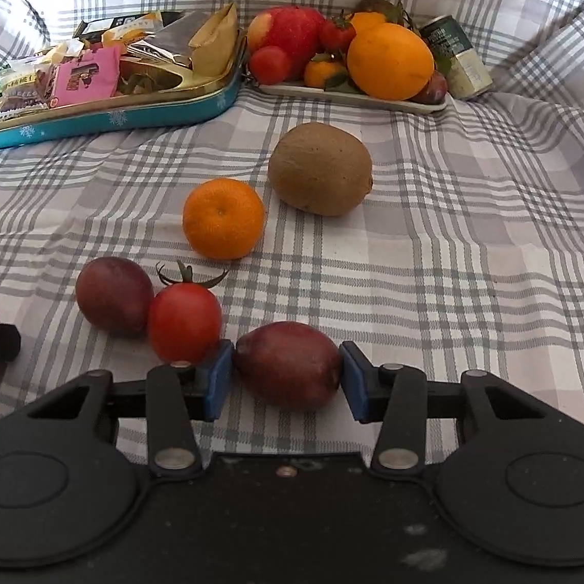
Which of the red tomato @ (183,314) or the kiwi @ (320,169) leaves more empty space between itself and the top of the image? The red tomato
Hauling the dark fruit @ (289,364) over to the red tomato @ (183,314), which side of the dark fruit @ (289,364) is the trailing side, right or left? Right
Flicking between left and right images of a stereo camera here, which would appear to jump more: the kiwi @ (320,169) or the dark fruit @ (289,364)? The dark fruit
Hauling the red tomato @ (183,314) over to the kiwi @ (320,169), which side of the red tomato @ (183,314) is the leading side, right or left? Right
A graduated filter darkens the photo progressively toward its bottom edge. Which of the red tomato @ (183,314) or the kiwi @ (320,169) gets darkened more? The red tomato
